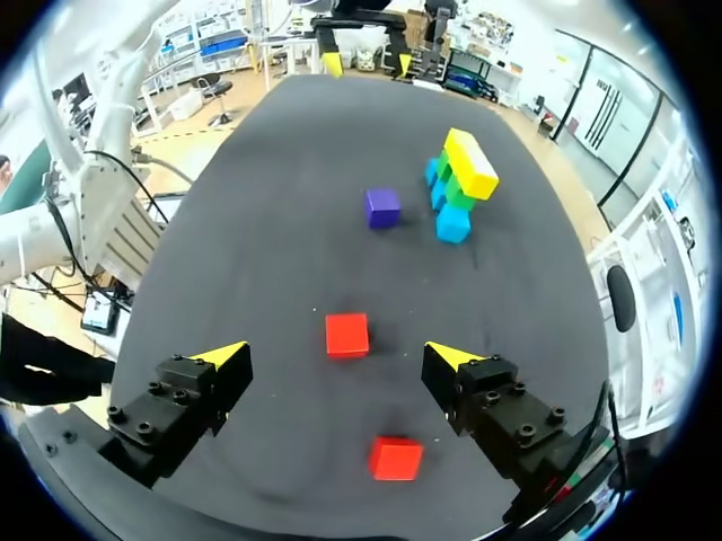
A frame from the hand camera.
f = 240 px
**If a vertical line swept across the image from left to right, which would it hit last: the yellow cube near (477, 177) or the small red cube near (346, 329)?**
the yellow cube

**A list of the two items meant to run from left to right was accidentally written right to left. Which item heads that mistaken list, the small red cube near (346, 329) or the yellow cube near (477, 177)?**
the yellow cube

